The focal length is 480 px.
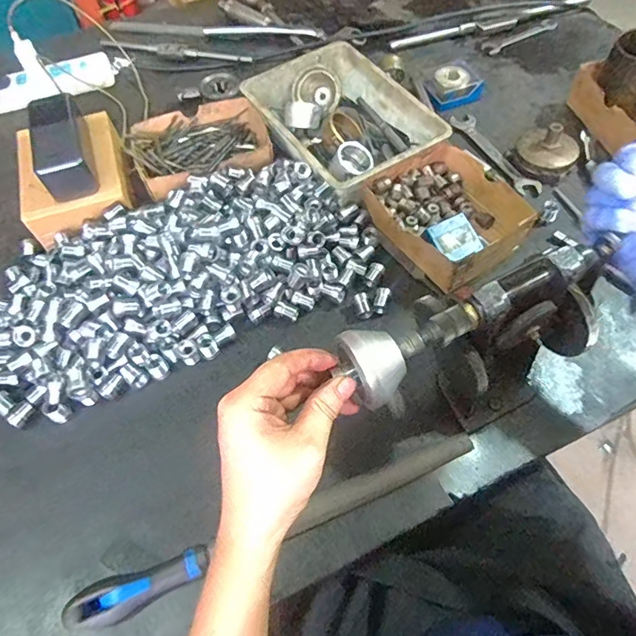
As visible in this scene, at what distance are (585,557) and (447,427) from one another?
202 mm

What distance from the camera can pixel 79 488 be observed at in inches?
17.44

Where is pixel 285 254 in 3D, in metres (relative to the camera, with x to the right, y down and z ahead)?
(-0.036, -0.071, 0.537)

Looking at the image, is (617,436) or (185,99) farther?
(617,436)

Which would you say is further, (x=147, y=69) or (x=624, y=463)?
(x=624, y=463)

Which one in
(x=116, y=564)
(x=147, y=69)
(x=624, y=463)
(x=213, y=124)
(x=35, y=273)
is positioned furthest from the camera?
(x=624, y=463)

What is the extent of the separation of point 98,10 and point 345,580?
7.487ft

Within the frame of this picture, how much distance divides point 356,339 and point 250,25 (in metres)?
0.75

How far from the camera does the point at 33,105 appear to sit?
58.8 centimetres

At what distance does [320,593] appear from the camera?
508mm

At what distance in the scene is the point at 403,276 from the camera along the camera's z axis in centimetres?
55.7

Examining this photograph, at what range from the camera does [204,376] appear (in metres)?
0.50

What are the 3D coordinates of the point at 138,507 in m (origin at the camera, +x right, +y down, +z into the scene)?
(-0.163, 0.172, 0.433)

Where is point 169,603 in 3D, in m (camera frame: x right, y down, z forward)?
(-0.119, 0.229, 0.383)

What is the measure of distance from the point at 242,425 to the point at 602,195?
331 millimetres

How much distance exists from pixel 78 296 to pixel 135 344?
75 millimetres

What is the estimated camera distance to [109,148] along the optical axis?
2.002 feet

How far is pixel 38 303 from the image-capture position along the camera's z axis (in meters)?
0.49

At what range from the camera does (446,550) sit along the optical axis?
50.0 cm

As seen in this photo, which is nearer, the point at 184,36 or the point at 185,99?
the point at 185,99

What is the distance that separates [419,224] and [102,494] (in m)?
0.45

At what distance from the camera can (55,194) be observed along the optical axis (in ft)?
1.82

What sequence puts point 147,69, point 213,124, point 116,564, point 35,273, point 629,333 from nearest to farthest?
1. point 116,564
2. point 629,333
3. point 35,273
4. point 213,124
5. point 147,69
